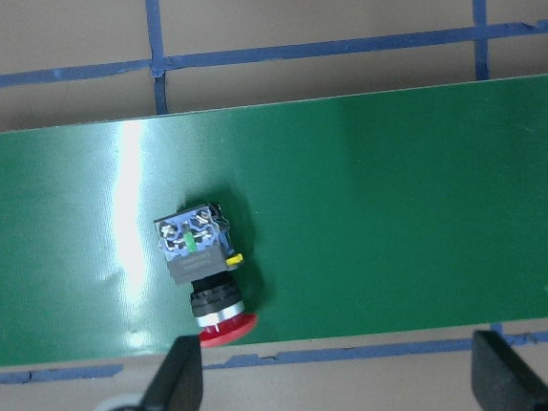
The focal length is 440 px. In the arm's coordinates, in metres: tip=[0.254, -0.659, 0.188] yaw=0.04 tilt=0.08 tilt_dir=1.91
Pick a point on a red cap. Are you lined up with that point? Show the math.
Red cap: at (229, 330)
Spot straight below the gripper: (325, 267)
Gap right in the picture ≈ -0.058 m
Gap up in the picture ≈ -0.033 m
Picture right, in the arm's axes = (cos(yaw), sin(yaw)) = (cos(0.04), sin(0.04)) = (0.999, 0.040)
Picture up, in the arm's axes = (-sin(yaw), cos(yaw)) = (-0.040, 0.999)
Move = gap right × picture right + gap up × picture up = -0.058 × (0.999, 0.040) + (-0.033) × (-0.040, 0.999) = (-0.057, -0.035) m
Target = tip + move = (0.254, -0.659) + (-0.057, -0.035) = (0.197, -0.694) m
Length of the move = √((-0.057)² + (-0.035)²) = 0.067 m
Lined up (within 0.02 m)? 0.067 ≥ 0.02, so no
